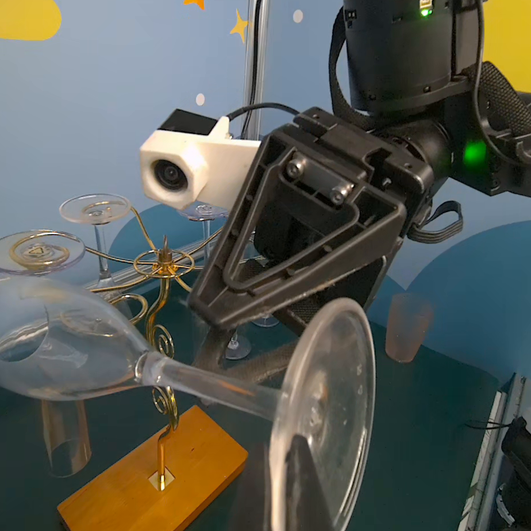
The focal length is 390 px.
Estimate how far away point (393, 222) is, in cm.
15.8
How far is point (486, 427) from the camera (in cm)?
64.4
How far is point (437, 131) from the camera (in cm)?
21.8
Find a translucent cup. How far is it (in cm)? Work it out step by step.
Location: (410, 309)
Endpoints: (405, 362), (414, 294)
Size in pixels = √((414 − 405)² + (362 − 294)²) = 69 px
Physical size ≈ 13.1 cm
Depth = focal length × physical size ÷ size in pixels = 390 × 13.1 ÷ 69 = 74.0 cm
